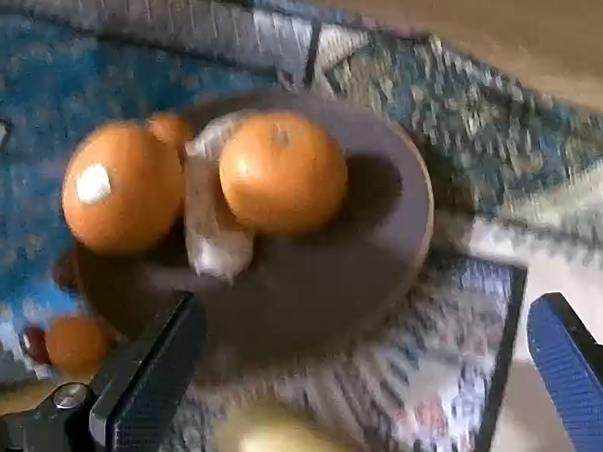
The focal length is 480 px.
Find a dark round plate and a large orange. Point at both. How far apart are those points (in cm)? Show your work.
Dark round plate: at (311, 294), depth: about 21.4 cm
Large orange: at (282, 166), depth: about 21.5 cm
Difference in the image plane: about 6.1 cm
Depth difference = 21.5 - 21.4 = 0.1 cm
Straight-line distance = sqrt(difference in the image plane^2 + depth difference^2) = sqrt(6.1^2 + 0.1^2) = 6.1 cm
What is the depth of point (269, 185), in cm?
21.4
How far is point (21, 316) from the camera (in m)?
0.202
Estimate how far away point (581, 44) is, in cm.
26.7
